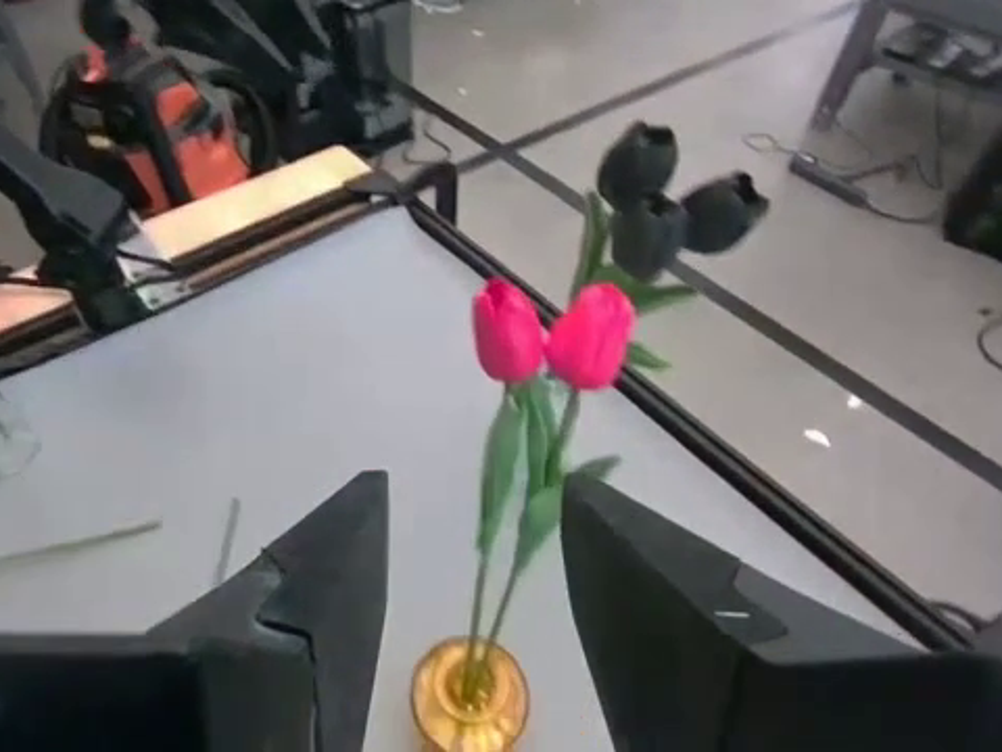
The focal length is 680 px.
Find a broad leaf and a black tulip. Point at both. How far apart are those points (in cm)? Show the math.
Broad leaf: pixel (504, 435), depth ≈ 31.8 cm
Black tulip: pixel (727, 207), depth ≈ 33.2 cm
Gap in the image plane ≈ 15.8 cm
Depth gap = 33.2 - 31.8 = 1.4 cm
Distance = sqrt(gap in the image plane^2 + depth gap^2) = sqrt(15.8^2 + 1.4^2) = 15.9 cm
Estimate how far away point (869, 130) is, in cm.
252.1
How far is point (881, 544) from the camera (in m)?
1.470
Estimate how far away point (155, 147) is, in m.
1.751
